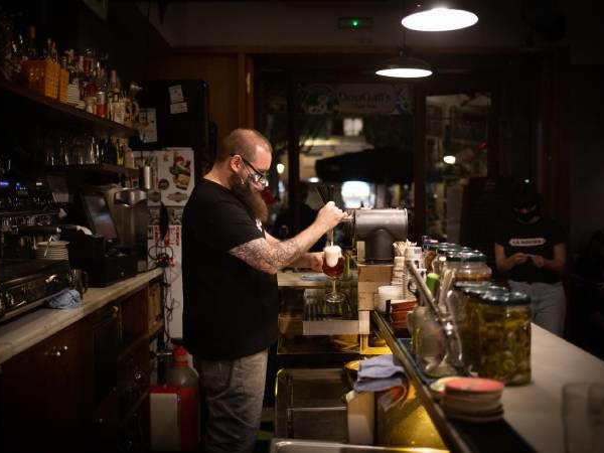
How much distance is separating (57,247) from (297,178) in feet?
10.6

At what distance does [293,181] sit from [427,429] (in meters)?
4.19

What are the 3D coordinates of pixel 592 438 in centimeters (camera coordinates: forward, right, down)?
(121, 55, 40)

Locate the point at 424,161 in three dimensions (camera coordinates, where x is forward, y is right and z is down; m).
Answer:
(6.20, 1.20, -0.64)

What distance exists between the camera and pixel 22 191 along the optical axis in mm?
3288

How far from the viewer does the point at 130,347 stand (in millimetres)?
3699

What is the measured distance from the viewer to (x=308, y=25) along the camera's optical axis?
5722 mm

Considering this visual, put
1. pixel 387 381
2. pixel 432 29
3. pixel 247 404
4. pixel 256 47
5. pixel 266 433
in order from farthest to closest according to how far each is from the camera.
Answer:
pixel 256 47, pixel 266 433, pixel 432 29, pixel 247 404, pixel 387 381

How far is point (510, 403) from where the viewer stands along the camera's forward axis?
1.53 m

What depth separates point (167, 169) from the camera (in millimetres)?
4768

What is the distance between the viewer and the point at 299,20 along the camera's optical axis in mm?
5705

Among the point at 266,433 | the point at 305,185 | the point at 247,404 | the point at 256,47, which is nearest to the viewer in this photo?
the point at 247,404

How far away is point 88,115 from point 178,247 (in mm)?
1423

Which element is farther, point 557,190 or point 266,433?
point 557,190

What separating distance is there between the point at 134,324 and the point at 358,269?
166cm

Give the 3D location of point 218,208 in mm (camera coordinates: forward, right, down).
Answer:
(2560, -339, -72)

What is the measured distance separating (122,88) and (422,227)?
3.19 meters

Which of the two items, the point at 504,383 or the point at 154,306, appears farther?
the point at 154,306

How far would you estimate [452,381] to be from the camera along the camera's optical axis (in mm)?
1528

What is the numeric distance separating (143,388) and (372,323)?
1.65m

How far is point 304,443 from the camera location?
7.16 ft

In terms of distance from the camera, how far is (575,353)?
195 cm

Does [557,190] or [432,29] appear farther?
[557,190]
